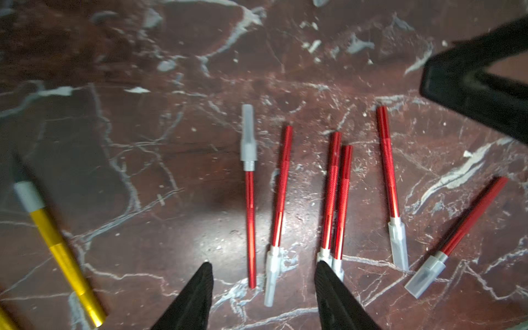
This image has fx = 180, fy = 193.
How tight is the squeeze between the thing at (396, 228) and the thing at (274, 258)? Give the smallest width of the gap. 79 millimeters
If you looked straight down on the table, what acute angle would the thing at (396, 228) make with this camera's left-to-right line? 79 deg
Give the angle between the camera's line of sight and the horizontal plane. 80 deg
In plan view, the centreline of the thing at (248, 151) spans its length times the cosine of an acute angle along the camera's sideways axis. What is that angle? 89 deg
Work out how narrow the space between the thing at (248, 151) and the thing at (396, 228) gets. 108 millimeters
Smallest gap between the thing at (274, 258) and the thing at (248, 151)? 9 millimeters
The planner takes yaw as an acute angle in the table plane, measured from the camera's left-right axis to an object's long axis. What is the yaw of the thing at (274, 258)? 85 deg
